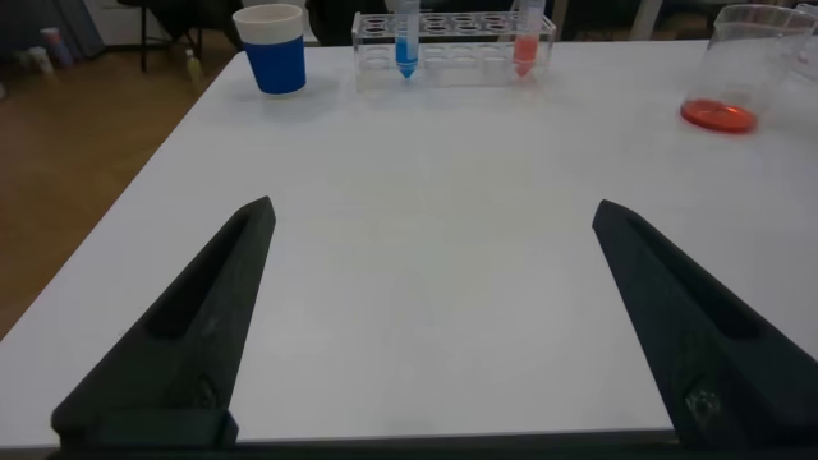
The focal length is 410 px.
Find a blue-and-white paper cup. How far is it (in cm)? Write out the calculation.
Pixel: (269, 23)
Edges: (246, 50), (303, 47)
Apparent size = √((303 − 246)² + (50 − 47)²) = 57 px
True size ≈ 6.4 cm
Distance from the camera = focal length × true size ÷ apparent size = 410 × 6.4 ÷ 57 = 46.0 cm
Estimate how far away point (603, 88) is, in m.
0.513
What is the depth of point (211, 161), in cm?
40.0
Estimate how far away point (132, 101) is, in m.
2.159
